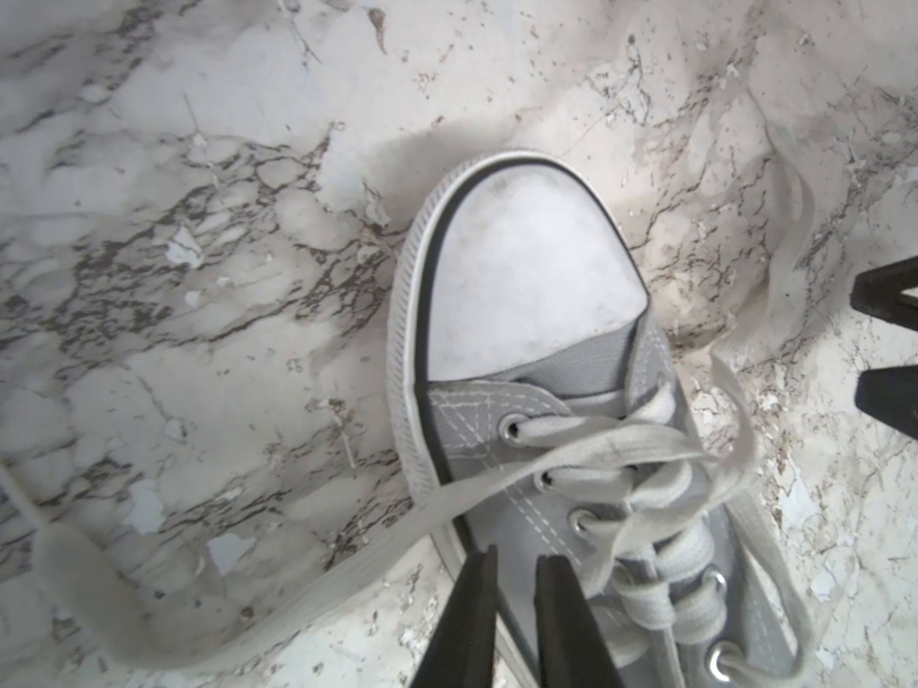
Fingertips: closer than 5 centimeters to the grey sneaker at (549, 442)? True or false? true
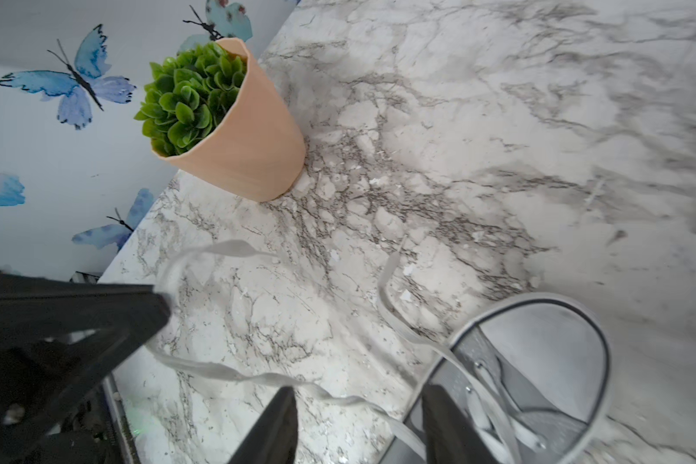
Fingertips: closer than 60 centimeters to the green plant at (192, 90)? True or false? true
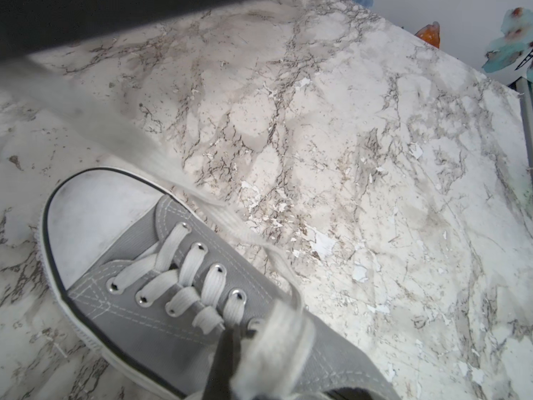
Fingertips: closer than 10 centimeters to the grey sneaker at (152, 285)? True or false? true
